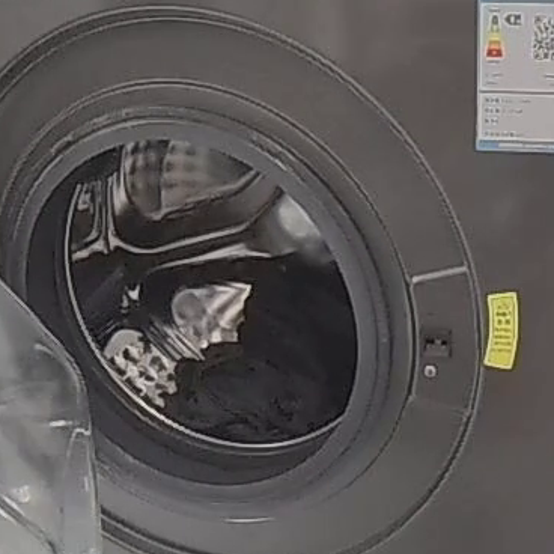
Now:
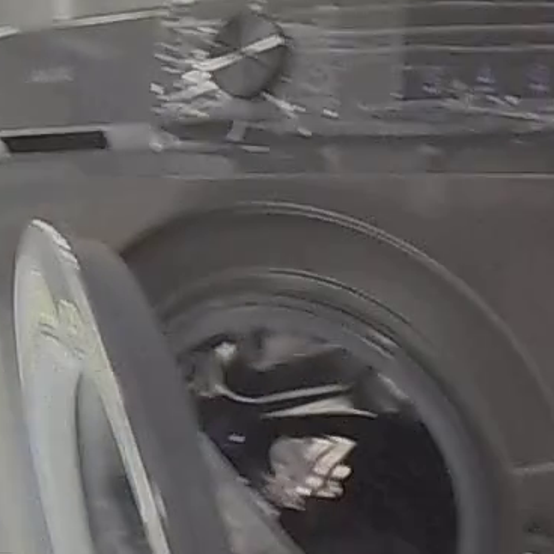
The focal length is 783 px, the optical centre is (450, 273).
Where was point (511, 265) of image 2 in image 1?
[402, 60]
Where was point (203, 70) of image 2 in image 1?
out of view
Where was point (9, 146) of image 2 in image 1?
out of view
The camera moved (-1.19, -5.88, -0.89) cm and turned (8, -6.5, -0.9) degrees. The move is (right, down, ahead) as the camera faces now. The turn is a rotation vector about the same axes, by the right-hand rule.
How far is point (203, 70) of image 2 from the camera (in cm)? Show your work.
In image 1: out of view, so can't triangulate
Estimated depth: about 52.1 cm
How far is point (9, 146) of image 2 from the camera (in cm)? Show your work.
In image 1: out of view, so can't triangulate
Estimated depth: about 58.6 cm
